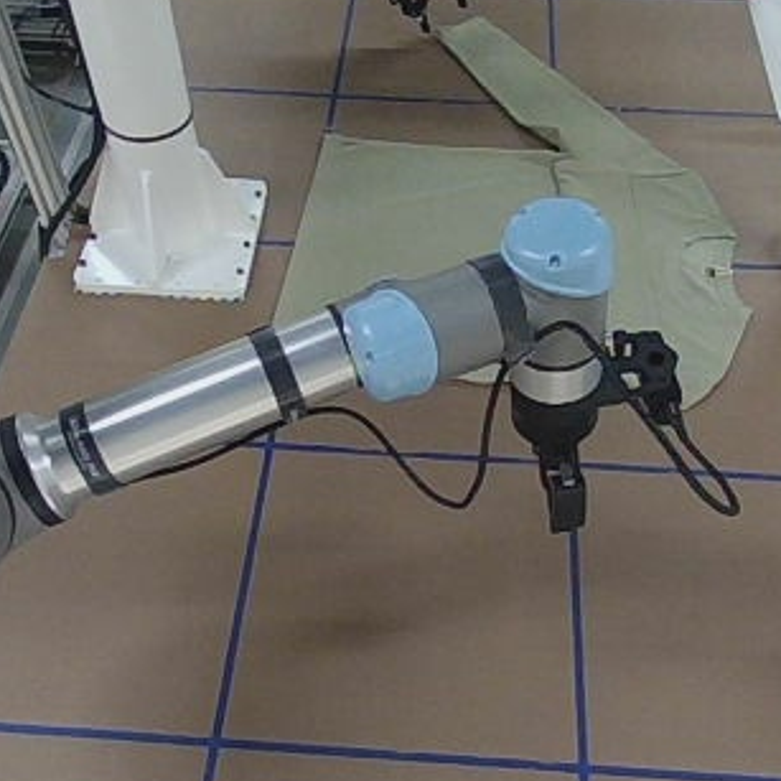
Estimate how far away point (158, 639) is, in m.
1.090
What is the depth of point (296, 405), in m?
0.769
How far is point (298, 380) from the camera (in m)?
0.755
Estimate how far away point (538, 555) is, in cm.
115.6
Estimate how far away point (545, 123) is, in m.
1.669
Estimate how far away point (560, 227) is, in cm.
64.0
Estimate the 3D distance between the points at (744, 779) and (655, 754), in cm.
9.4
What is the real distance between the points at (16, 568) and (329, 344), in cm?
60.8
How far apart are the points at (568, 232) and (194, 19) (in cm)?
152.2
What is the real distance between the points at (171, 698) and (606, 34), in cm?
153.2
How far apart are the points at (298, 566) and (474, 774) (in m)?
0.327
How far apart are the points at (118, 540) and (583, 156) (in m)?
1.015
